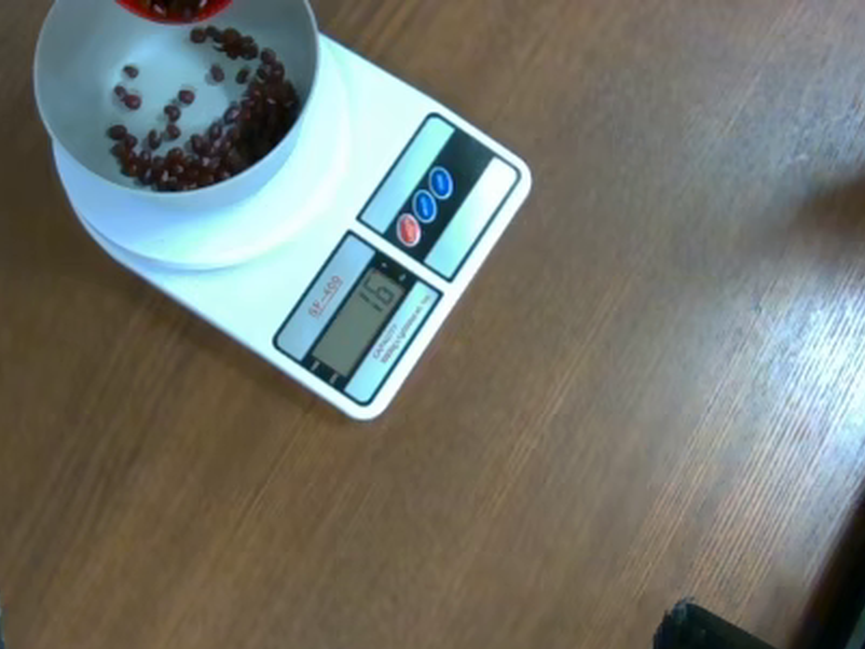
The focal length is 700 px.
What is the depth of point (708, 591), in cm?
32.6
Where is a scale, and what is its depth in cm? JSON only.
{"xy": [339, 259], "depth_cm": 33.7}
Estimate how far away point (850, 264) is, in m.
0.346
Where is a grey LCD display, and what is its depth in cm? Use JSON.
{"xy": [372, 302], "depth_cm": 33.6}
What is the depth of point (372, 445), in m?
0.343
